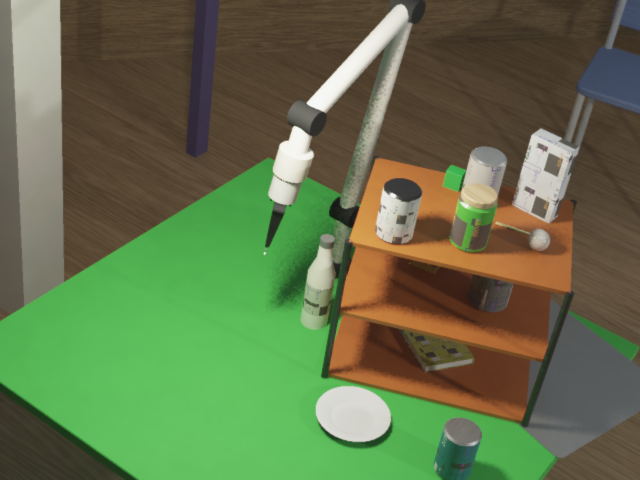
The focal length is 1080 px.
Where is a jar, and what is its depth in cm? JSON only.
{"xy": [473, 217], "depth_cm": 203.1}
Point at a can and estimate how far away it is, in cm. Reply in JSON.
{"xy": [457, 449], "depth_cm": 203.1}
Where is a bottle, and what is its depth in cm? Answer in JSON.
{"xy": [319, 286], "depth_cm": 231.9}
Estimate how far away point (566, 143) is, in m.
2.127
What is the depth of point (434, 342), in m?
2.367
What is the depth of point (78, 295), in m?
2.381
